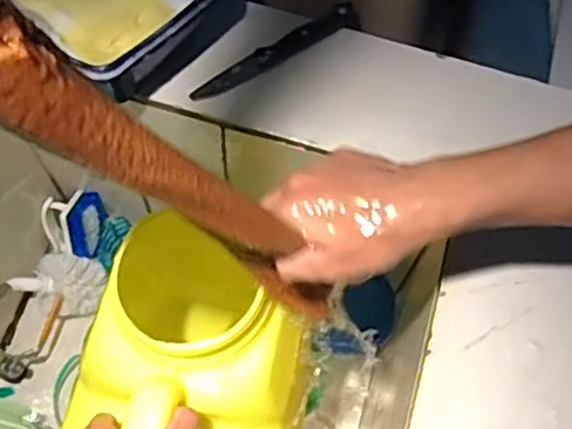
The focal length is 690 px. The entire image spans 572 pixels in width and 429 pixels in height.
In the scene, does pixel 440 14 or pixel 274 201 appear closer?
pixel 274 201

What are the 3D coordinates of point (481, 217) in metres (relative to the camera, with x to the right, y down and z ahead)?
(0.117, 0.001, 0.420)

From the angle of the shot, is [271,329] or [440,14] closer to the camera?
[271,329]

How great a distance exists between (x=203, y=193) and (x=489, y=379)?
0.305m

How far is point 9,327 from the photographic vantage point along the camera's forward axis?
2.965 feet

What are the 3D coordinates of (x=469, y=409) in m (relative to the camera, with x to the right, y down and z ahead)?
(0.137, 0.146, 0.531)

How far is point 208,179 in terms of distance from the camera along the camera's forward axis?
358 millimetres

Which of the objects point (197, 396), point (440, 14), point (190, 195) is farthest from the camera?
point (440, 14)

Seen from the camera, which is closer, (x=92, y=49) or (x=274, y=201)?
(x=274, y=201)

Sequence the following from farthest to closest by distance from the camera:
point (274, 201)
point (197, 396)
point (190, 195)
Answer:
point (197, 396) → point (274, 201) → point (190, 195)

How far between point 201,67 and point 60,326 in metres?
0.441

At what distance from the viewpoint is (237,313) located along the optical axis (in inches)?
32.10

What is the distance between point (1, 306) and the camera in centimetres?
88.4

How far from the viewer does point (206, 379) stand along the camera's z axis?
513 mm

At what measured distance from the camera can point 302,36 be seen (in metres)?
0.647

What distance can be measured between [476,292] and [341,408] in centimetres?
33.9

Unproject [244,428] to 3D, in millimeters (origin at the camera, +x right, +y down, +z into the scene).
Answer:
(-31, 159, 525)

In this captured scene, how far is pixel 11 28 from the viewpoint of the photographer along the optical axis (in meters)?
0.234

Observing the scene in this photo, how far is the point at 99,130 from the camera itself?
284 millimetres

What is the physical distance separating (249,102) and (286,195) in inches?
7.53

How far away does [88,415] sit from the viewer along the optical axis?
541 millimetres

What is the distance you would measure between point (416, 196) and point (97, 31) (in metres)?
0.331

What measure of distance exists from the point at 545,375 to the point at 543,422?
0.036 m
